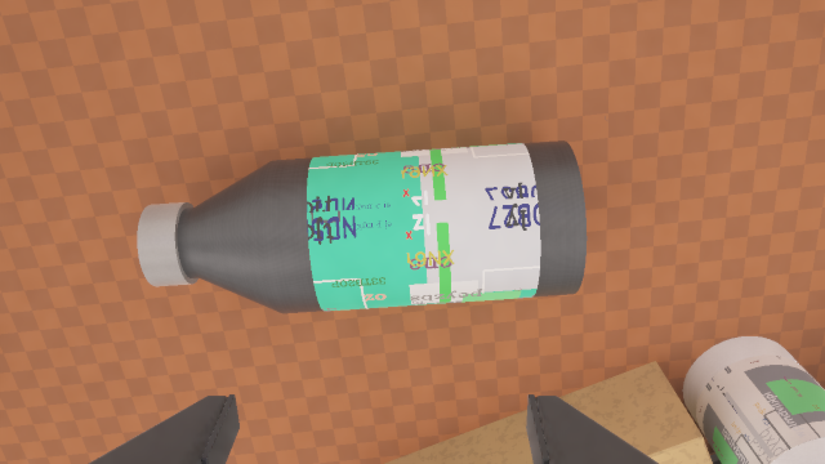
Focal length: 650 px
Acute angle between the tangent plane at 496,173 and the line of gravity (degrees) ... 31
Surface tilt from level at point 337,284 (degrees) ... 14
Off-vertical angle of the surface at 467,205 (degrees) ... 55
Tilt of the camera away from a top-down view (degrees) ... 24
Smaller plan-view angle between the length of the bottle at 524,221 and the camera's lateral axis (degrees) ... 4
